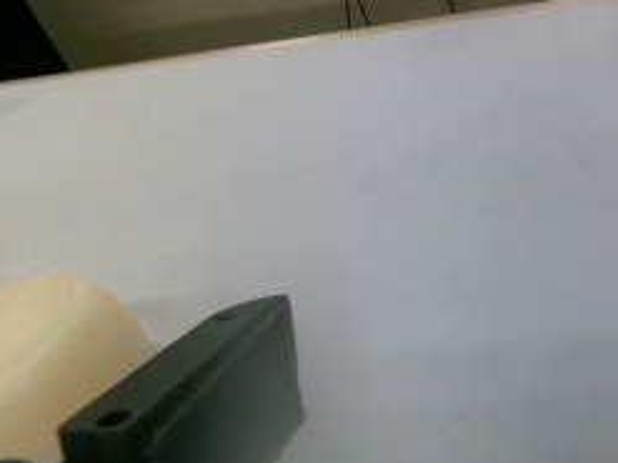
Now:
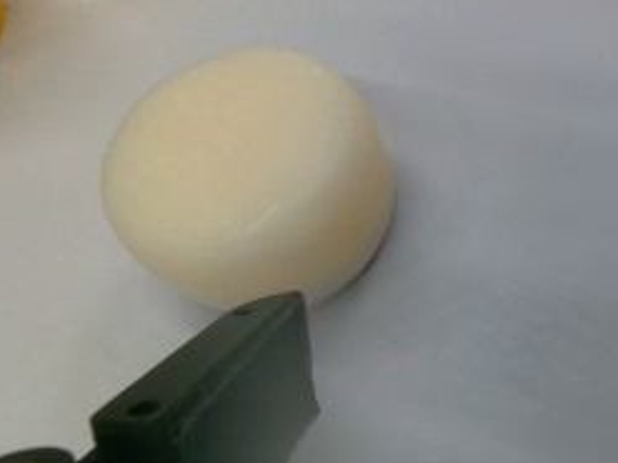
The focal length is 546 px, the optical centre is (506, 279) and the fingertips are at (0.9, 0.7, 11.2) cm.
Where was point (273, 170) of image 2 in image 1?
[7, 350]
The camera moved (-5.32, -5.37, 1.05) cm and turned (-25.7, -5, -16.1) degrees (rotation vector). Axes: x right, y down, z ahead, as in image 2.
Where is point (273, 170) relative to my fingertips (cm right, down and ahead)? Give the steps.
In image 1: (7, 350)
Lens distortion: small
With the camera's turn undone = (7, 350) rotated by (25.7, 5, 16.1) degrees = (79, -38)
Parallax in y = -38 - 170 = -208 px
Pixels from centre = -38 - 279 = -317 px
Depth = (focal length * move down - pixels from centre * move ahead) / parallax = (546 * (-5.37) - (-317) * 1.05) / (-208) = (-2932.02 - (-332.85)) / (-208) = -2599.17 / (-208) = 12.5 cm
Right of the camera = (x - centre x) * depth / focal length = (273 - 506) * 12.5 / 546 = -5.3 cm
Down from the camera = (y - centre y) * depth / focal length = (170 - 279) * 12.5 / 546 = -2.5 cm
Offset = (right, down, depth) - fingertips = (-5.3, -2.5, 12.5) - (0.9, 0.7, 11.2) = (-6.2, -3.2, 1.3) cm
If I closed now, would that point be between the fingertips? no
